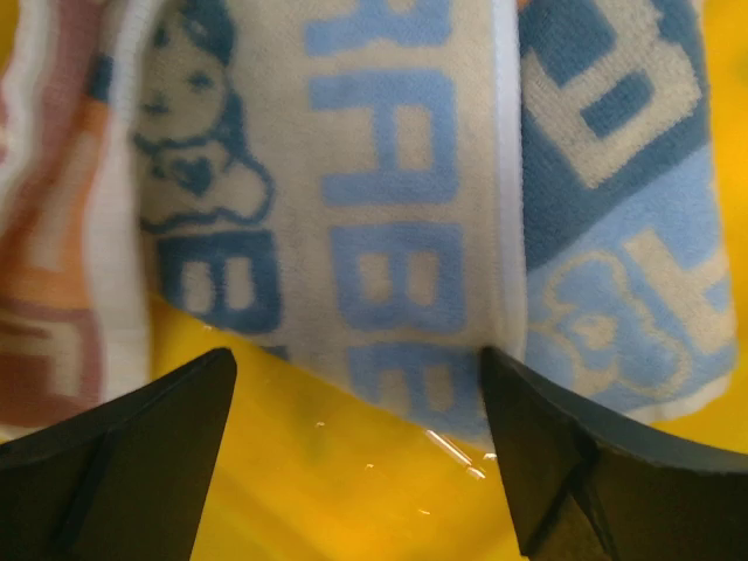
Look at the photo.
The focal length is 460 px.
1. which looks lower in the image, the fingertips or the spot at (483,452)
the spot at (483,452)
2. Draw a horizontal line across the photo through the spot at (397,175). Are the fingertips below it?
yes
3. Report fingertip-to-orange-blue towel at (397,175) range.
6 cm
